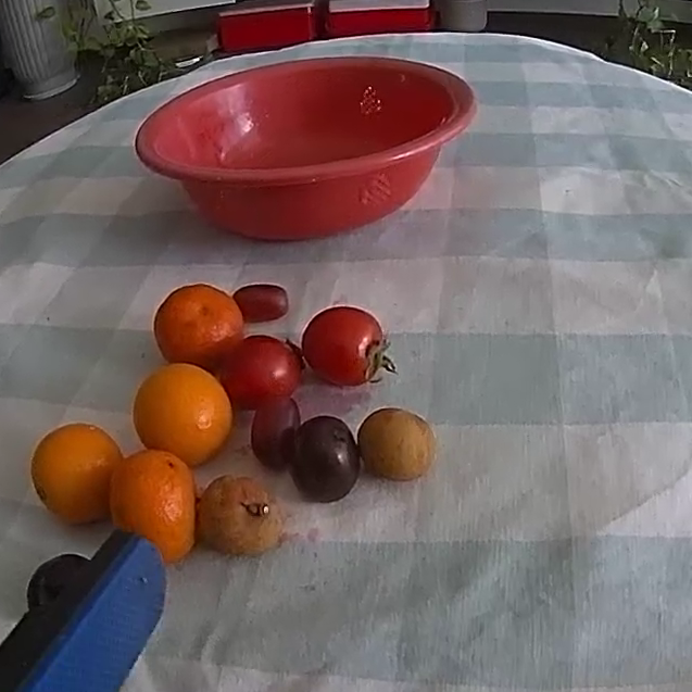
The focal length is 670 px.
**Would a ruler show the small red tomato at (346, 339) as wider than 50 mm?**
no

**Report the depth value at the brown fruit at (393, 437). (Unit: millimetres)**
about 230 mm

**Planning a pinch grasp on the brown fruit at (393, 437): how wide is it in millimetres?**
about 28 mm

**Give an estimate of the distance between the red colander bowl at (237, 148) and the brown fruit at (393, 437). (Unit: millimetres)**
about 278 mm

